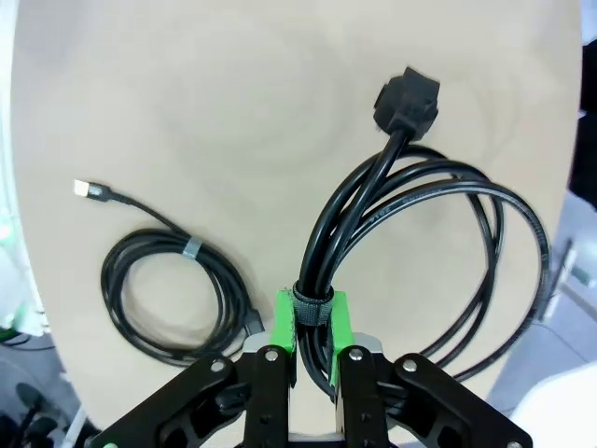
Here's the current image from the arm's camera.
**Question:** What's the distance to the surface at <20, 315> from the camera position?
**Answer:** I'd estimate 447 millimetres.

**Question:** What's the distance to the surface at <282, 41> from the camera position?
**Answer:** I'd estimate 234 millimetres.

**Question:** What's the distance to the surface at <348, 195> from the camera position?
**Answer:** I'd estimate 133 millimetres.

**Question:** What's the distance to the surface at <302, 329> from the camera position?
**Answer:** I'd estimate 147 millimetres.

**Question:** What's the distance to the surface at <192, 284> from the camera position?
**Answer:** I'd estimate 303 millimetres.

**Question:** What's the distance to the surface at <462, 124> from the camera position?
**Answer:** I'd estimate 266 millimetres.

